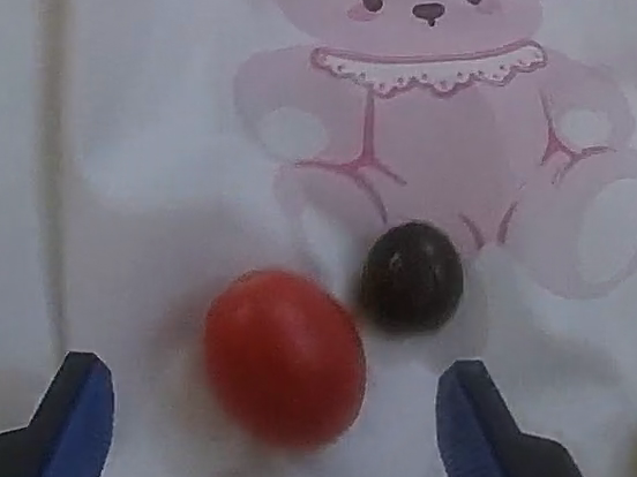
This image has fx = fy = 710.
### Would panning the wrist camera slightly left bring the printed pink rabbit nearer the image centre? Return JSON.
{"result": "no"}

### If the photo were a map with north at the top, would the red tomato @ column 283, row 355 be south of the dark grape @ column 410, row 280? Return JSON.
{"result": "yes"}

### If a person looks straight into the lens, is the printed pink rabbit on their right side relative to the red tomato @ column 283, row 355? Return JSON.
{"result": "no"}

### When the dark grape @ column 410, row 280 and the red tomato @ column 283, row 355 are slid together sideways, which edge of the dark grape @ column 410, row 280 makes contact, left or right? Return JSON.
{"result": "left"}

